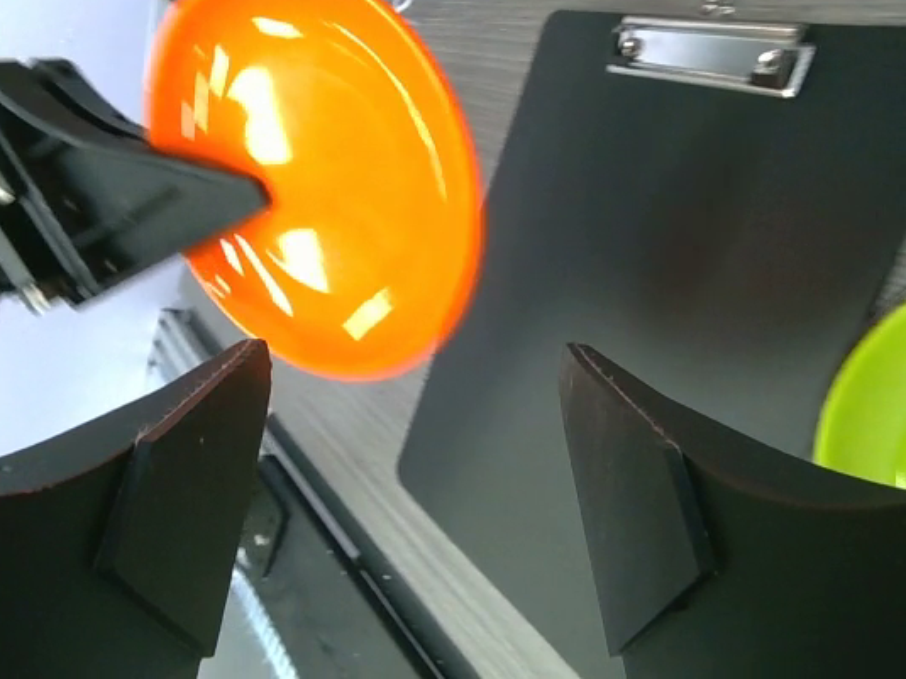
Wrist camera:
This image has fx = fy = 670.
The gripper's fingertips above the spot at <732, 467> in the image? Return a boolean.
True.
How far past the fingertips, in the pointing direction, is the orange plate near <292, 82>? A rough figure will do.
5 in.
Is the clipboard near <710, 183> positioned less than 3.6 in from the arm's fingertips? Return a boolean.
False
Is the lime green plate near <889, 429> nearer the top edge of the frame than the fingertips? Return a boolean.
False.
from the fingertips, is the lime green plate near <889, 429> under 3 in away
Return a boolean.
False
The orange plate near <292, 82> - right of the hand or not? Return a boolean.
False
